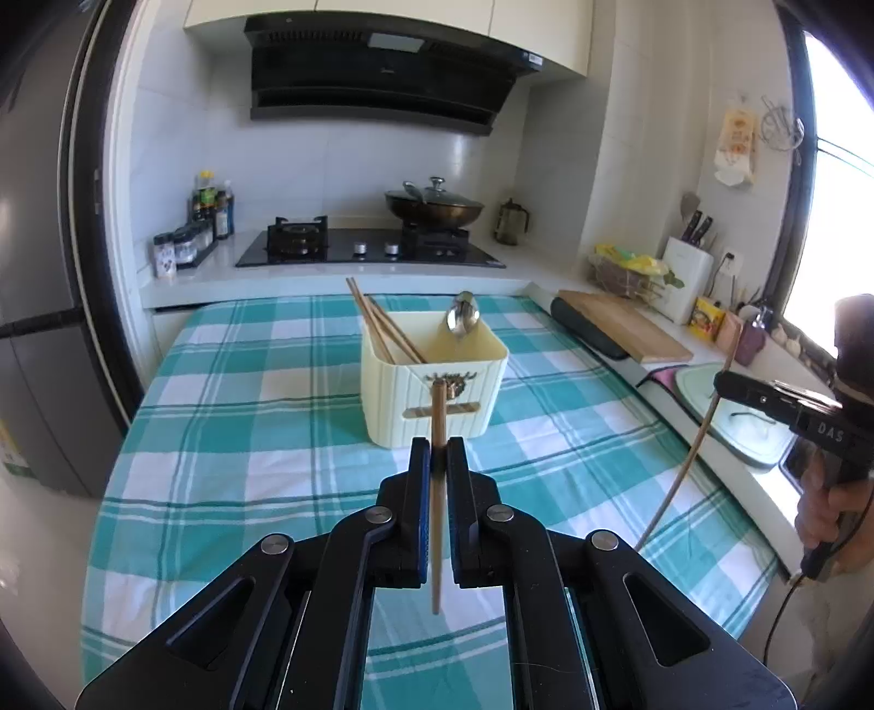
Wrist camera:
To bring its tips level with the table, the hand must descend 8.4in.
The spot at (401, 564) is 9.4in above the table.
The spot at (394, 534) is 9.3in above the table.
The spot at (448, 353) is 2.7in above the table.
